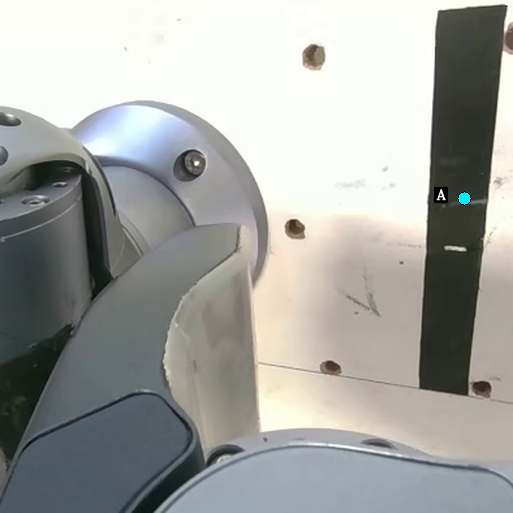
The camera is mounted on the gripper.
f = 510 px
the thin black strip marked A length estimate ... 6 inches.
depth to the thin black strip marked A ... 7 inches.
